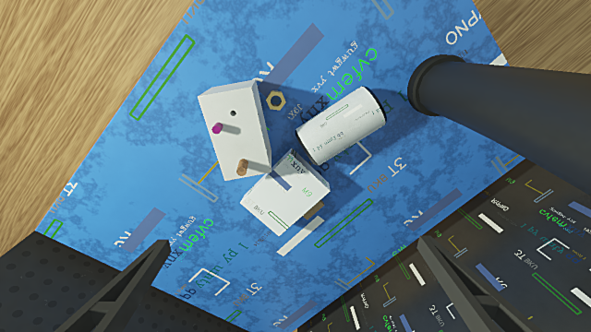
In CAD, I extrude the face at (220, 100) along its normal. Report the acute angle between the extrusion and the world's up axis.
about 0°

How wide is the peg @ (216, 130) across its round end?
about 1.1 centimeters

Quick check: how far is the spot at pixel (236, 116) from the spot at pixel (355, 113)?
about 15.6 centimeters

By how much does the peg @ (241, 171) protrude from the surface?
about 2.7 centimeters

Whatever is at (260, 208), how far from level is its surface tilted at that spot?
about 11°

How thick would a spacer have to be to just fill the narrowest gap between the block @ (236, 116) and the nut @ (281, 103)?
about 0.9 centimeters

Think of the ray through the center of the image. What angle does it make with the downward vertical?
about 26°

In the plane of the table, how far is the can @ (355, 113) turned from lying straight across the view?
about 33°

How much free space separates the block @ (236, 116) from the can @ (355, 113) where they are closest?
about 4.2 centimeters

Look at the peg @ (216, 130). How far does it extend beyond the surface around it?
about 1.6 centimeters

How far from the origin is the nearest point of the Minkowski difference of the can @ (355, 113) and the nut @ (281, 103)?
about 3.7 centimeters

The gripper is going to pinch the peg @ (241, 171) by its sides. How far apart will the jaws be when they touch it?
about 1.3 centimeters

